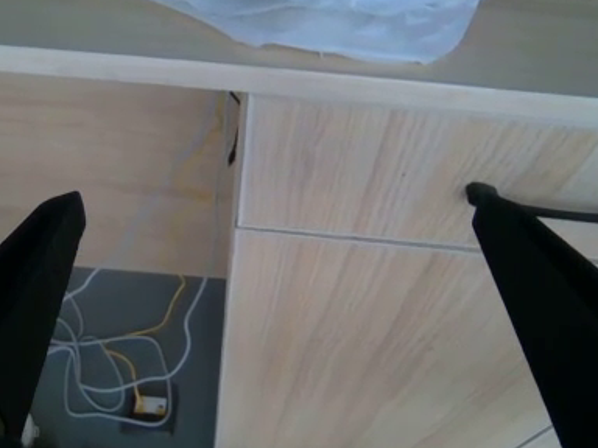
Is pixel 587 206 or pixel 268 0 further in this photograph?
pixel 587 206

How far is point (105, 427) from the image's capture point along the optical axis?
998mm

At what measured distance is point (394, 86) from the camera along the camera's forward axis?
300 millimetres

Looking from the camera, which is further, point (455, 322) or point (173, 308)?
point (173, 308)

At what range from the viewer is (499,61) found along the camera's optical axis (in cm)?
32.4

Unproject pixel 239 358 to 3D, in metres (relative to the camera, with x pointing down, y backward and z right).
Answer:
(0.147, -0.557, -0.066)

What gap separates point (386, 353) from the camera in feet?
1.784

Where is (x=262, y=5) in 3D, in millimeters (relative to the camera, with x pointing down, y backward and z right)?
(-122, -288, -21)

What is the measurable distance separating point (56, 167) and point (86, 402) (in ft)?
1.578

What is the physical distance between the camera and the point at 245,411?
2.242ft

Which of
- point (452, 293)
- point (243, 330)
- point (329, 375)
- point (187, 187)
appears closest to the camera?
point (452, 293)

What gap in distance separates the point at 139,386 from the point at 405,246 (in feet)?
2.719

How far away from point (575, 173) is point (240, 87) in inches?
8.73

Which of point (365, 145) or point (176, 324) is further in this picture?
point (176, 324)

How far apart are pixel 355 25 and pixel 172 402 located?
93.3 centimetres

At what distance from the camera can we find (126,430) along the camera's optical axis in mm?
1001

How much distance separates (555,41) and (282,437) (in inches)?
24.56

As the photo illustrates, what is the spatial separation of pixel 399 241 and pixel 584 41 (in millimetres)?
176

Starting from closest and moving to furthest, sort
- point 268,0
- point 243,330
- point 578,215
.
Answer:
point 268,0 → point 578,215 → point 243,330

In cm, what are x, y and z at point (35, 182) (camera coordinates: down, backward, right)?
(-8.2, -98.4, -52.8)

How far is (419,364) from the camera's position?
0.563 meters

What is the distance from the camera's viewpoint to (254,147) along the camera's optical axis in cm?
33.3

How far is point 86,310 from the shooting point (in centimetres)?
112.6
